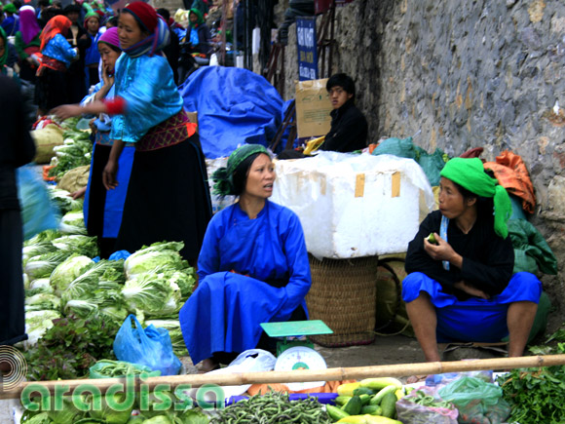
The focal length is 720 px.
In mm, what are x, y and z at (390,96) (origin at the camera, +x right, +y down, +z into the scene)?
(1111, -1186, 7425)

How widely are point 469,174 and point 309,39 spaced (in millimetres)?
5471

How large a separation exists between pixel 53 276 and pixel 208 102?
17.4 feet

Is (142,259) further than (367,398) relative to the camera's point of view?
Yes

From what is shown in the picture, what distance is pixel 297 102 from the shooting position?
7.82 m

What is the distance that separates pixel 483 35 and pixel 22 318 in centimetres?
363

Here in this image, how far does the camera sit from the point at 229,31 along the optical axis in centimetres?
1700

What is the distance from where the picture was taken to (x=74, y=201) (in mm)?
6913

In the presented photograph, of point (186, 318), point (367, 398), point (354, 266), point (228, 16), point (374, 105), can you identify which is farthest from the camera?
point (228, 16)

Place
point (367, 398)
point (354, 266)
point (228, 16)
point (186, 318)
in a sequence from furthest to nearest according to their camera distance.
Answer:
point (228, 16)
point (354, 266)
point (186, 318)
point (367, 398)

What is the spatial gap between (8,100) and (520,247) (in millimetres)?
2852

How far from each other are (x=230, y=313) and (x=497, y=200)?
1490mm

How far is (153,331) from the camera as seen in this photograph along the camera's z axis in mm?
3695

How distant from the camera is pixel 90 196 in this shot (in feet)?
19.4

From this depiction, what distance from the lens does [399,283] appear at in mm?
4869

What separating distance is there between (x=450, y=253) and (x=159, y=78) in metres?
2.21

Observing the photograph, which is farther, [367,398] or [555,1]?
[555,1]

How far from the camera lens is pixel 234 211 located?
12.6ft

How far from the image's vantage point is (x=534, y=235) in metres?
4.20

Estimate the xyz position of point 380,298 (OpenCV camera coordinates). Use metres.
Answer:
(0.66, 0.59, 4.87)

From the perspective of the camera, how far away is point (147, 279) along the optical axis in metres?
4.55

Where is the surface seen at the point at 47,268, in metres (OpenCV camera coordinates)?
(-1.70, 0.41, 5.16)

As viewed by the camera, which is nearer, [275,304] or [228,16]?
[275,304]
